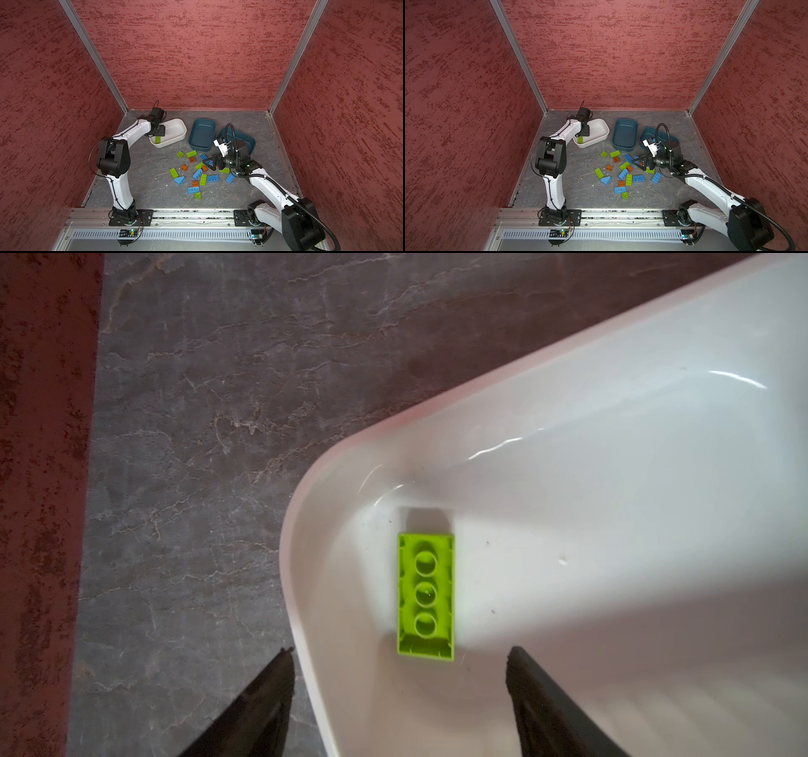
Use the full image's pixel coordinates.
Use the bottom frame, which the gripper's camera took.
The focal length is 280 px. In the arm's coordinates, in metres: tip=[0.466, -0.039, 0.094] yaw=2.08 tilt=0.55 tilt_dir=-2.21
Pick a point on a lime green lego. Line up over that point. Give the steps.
Lime green lego: at (426, 597)
Spot straight below the gripper: (426, 606)
Gap right in the picture ~ 0.001 m
Gap up in the picture ~ 0.003 m
Picture right, in the arm's axes = (cos(yaw), sin(yaw)) = (cos(2.08), sin(2.08)) = (-0.487, 0.873)
Picture up, in the arm's axes = (-sin(yaw), cos(yaw)) = (-0.873, -0.487)
Move = gap right * picture right + gap up * picture up = 0.001 * (-0.487, 0.873) + 0.003 * (-0.873, -0.487) = (-0.003, -0.001) m
Target = tip + move = (0.466, -0.039) + (-0.003, -0.001) = (0.463, -0.040) m
Distance to move = sqrt((-0.003)**2 + (-0.001)**2) = 0.003 m
Already lined up (within 0.02 m)? 0.003 < 0.02, so yes
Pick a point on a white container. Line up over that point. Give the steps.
White container: at (297, 522)
Spot straight below the gripper: (426, 606)
Gap right in the picture ~ -0.048 m
Gap up in the picture ~ 0.044 m
Picture right, in the arm's axes = (cos(yaw), sin(yaw)) = (cos(2.08), sin(2.08)) = (-0.487, 0.873)
Picture up, in the arm's axes = (-sin(yaw), cos(yaw)) = (-0.873, -0.487)
Move = gap right * picture right + gap up * picture up = -0.048 * (-0.487, 0.873) + 0.044 * (-0.873, -0.487) = (-0.015, -0.063) m
Target = tip + move = (0.466, -0.039) + (-0.015, -0.063) = (0.451, -0.102) m
Distance to move = sqrt((-0.015)**2 + (-0.063)**2) = 0.065 m
Already lined up (within 0.02 m)? 0.065 >= 0.02, so no
